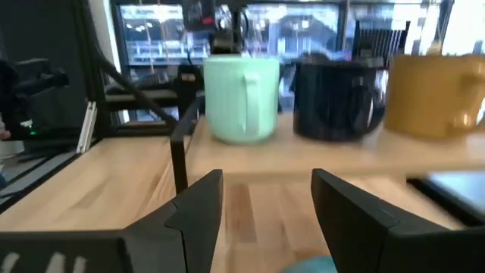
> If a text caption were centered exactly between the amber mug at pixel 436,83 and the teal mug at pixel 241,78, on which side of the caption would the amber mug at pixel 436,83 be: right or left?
right
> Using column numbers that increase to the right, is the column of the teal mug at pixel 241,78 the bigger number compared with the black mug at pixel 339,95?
no
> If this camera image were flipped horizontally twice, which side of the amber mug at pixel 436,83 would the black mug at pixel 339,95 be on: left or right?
left
